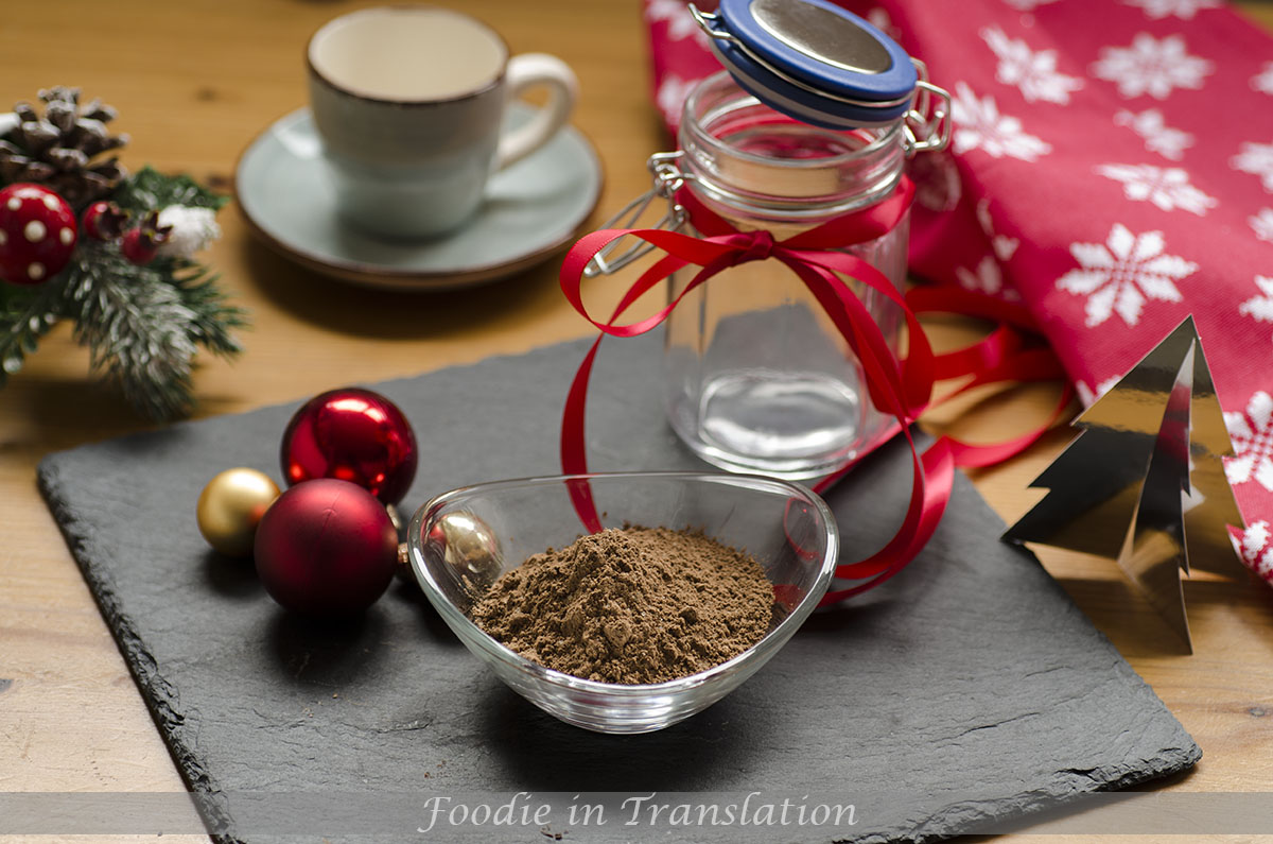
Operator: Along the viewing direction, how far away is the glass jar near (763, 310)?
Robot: 69.9 cm
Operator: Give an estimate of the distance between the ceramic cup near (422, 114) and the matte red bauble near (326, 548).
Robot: 20.3 cm
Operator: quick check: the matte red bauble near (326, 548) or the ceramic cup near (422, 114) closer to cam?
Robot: the matte red bauble
